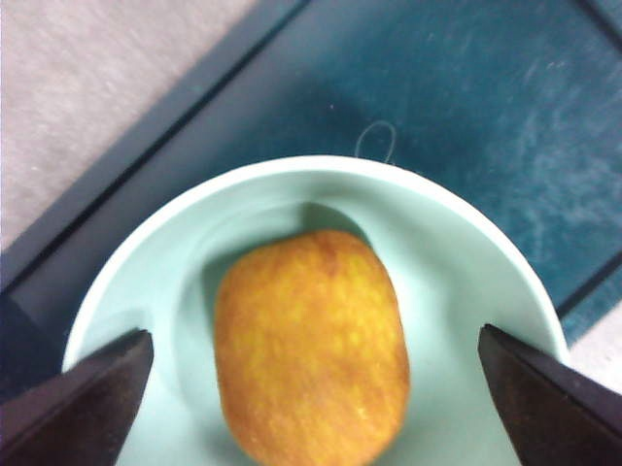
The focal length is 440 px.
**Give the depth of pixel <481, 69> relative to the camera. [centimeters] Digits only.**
16.0

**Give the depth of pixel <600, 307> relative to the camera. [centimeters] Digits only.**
16.4

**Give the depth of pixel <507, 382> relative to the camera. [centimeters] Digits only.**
10.6

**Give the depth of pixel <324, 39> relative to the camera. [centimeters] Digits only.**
16.0

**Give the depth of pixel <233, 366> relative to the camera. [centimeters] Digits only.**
12.1

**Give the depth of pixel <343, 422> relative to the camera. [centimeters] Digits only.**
11.3

